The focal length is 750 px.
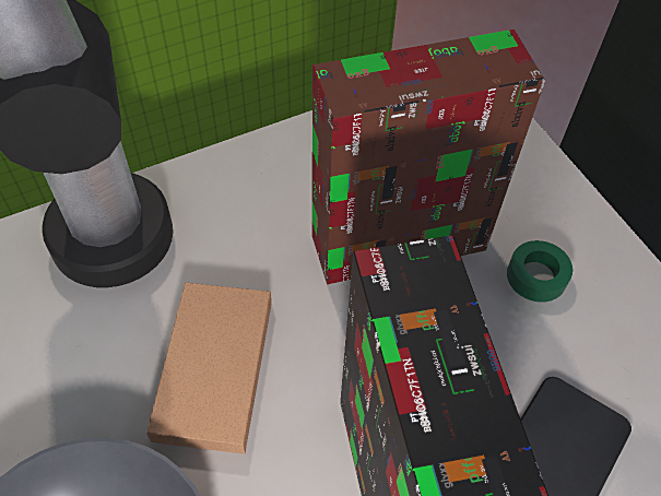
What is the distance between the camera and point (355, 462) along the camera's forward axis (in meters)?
0.59

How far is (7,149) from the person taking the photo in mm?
529

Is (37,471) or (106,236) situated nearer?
(37,471)

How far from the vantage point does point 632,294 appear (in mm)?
698

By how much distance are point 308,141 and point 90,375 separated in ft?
1.08

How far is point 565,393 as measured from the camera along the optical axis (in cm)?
63.1

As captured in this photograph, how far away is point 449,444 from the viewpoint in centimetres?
37.6

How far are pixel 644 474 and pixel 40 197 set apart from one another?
2.605 ft

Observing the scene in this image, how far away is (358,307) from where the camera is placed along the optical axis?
0.45 m

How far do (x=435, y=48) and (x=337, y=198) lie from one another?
0.13m

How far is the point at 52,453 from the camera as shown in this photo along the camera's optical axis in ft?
1.81

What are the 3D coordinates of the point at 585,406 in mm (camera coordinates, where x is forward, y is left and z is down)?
(625, -210, 131)

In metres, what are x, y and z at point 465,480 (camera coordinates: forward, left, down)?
(0.366, -0.066, 0.113)

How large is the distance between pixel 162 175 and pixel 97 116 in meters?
0.24

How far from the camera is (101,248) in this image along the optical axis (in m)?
0.67

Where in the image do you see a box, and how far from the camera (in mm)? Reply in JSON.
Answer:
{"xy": [417, 144], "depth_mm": 563}
